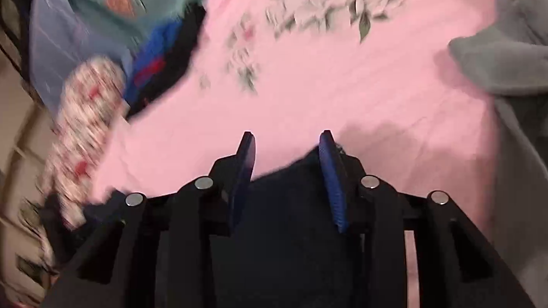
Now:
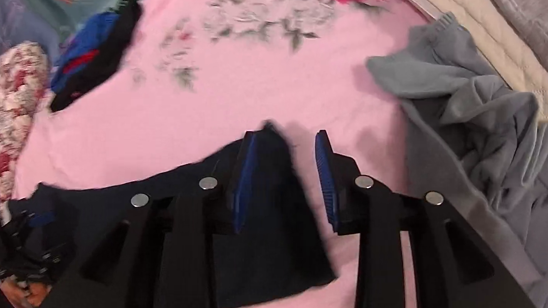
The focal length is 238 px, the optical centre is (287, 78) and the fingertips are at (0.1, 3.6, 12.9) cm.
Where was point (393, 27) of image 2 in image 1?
out of view
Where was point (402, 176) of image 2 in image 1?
[488, 205]
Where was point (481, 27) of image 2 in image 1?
out of view
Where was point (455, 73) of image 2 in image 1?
out of view
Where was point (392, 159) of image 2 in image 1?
[479, 180]
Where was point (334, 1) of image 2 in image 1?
out of view
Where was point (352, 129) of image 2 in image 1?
[436, 136]
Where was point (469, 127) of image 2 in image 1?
out of view
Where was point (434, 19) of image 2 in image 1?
out of view
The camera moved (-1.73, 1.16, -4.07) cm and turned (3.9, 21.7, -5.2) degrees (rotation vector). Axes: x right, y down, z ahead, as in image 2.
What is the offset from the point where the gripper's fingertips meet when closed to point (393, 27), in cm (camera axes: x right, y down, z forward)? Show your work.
Match in image 1: out of view, so can't triangulate
Estimated depth ~ 26.8 cm
Right of the camera ~ 13.0 cm
Down from the camera ~ -6.2 cm
From the fingertips = (right, down, depth) - fingertips = (13.0, -6.2, 26.8) - (0.1, 3.6, 12.9) = (12.9, -9.8, 13.9) cm
Between the fingers? no
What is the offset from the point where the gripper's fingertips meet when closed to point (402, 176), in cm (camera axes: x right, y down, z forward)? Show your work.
Match in image 1: (488, 205)
Lens distortion: too large to triangulate
Estimated depth ~ 15.3 cm
Right of the camera ~ 8.6 cm
Down from the camera ~ 7.4 cm
From the fingertips = (right, down, depth) - fingertips = (8.6, 7.4, 15.3) - (0.1, 3.6, 12.9) = (8.5, 3.8, 2.4) cm
Between the fingers? no
